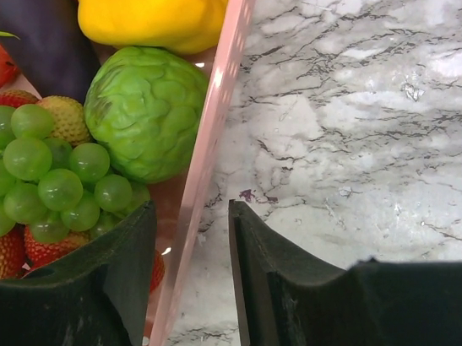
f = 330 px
### Which one is the hand closer to, the green lumpy fruit @ column 145, row 110 or the purple eggplant @ column 19, row 20?
A) the purple eggplant
B) the green lumpy fruit
B

### Still short of the yellow pepper @ column 154, row 0 after the jaws advance 0.13m straight ahead?
A) No
B) Yes
A

### Relative to the hand, does the yellow pepper @ column 154, row 0 fall on the left or right?
A) left
B) right
A

